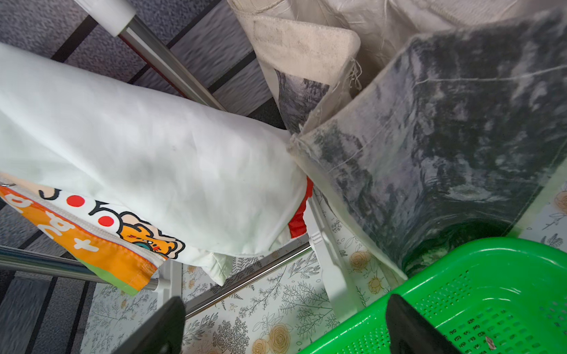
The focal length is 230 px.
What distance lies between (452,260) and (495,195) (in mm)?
72

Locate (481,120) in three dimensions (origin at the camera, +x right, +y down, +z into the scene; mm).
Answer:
(114, -30, 132)

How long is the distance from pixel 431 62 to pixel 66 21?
18.64 inches

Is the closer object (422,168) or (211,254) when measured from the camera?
(422,168)

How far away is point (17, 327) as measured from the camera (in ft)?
1.866

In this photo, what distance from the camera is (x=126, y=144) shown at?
17.7 centimetres

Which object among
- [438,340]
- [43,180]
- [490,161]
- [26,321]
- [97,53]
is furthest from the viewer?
[26,321]

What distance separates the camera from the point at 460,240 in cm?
28.1

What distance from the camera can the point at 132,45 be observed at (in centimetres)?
19.2

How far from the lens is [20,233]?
580 mm

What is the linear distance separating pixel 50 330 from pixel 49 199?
686 millimetres

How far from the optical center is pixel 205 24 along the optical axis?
375 millimetres

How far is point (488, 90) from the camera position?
0.383 ft

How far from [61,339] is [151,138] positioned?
2.655 feet

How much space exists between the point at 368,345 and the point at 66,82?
1.217ft

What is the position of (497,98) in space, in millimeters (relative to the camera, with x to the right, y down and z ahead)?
(110, -38, 118)

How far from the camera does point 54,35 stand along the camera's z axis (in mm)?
339

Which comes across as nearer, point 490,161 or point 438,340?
point 438,340

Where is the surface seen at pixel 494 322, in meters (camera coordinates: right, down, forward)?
(0.237, 0.153, 0.257)

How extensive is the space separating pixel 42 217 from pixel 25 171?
103 mm

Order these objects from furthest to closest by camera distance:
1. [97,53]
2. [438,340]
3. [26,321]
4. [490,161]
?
[26,321] → [97,53] → [490,161] → [438,340]

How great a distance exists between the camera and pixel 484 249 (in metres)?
0.220

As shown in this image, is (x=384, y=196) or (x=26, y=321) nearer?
(x=384, y=196)
